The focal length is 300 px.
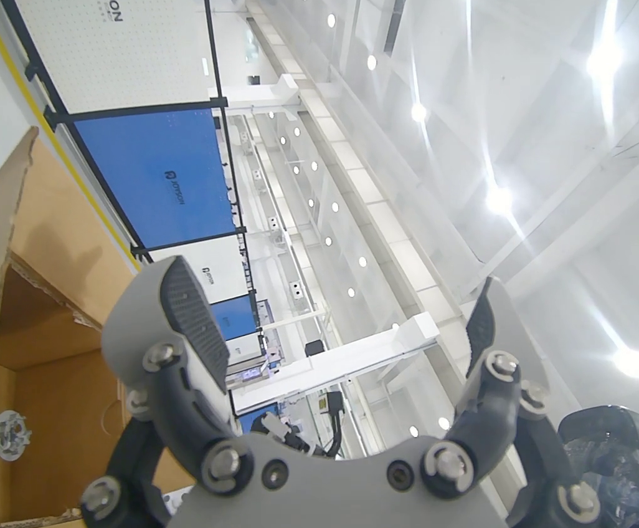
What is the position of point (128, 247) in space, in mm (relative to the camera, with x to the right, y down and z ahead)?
(-1883, -160, 2990)

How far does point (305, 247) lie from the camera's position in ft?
25.963

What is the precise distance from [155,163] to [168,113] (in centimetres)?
44.9

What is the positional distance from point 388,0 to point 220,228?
17.051ft

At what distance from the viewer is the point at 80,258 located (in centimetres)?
38.2

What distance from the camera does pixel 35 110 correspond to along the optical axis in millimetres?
1830

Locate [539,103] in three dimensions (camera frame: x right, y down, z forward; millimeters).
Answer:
(2853, -2100, 3567)

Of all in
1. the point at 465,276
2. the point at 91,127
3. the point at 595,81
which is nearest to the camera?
the point at 91,127

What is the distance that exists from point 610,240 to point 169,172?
4757 mm

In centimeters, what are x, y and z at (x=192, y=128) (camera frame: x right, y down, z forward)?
(-98.5, -104.6, 232.4)

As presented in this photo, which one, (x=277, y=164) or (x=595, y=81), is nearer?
(x=595, y=81)

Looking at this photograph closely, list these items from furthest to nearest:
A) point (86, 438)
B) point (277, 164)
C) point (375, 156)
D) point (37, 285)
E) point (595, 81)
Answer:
point (277, 164) → point (375, 156) → point (595, 81) → point (86, 438) → point (37, 285)

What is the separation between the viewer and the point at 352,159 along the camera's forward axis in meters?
6.895

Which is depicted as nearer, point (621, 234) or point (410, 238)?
point (621, 234)

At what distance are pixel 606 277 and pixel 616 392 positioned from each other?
151.3 centimetres

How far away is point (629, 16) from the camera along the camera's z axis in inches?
96.39

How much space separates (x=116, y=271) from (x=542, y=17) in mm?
5090

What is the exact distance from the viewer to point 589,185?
3.336 m

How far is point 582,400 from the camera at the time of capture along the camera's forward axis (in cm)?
372.6

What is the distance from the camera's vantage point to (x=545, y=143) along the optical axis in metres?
3.642

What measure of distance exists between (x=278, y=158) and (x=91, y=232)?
8590 mm

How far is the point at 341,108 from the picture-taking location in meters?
7.136

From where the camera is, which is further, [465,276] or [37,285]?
[465,276]
